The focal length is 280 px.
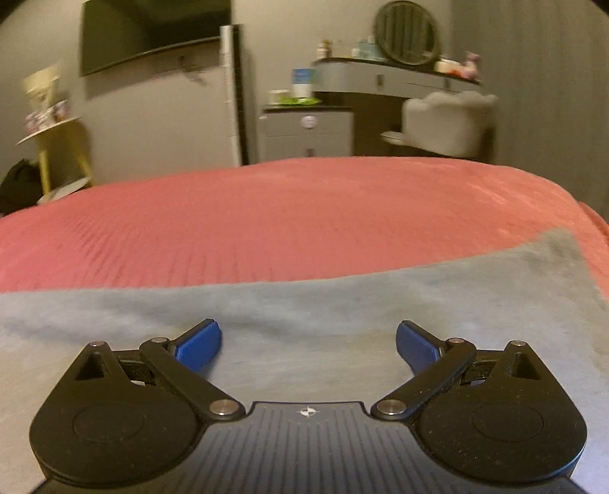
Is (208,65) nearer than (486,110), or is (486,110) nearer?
(486,110)

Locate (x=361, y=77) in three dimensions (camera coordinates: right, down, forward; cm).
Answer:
(25.9, -90.5, 118.0)

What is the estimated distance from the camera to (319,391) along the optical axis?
101 mm

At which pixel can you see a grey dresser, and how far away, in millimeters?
(308, 129), 1276 millimeters

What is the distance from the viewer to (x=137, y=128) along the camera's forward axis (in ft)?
4.973

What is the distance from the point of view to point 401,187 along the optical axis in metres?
0.317

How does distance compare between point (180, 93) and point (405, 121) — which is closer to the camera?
point (405, 121)

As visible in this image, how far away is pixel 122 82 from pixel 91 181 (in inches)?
28.91

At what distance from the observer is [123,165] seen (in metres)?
1.614

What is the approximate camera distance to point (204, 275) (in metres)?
0.182

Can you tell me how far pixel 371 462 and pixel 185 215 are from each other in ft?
0.895

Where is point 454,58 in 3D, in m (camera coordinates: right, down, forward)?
(1.020, -1.419, 1.419)

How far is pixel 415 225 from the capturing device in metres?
0.239

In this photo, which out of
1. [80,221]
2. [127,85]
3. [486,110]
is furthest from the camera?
[127,85]

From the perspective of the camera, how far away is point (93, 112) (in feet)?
4.448

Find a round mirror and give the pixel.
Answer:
[407,32]

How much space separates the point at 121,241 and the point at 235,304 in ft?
0.512

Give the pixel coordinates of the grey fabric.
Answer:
(342,311)

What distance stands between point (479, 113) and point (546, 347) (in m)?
1.359

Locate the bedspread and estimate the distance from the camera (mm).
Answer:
(266, 212), 260 mm

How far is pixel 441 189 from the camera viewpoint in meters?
0.316

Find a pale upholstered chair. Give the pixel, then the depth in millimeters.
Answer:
[445, 121], 1092 millimeters
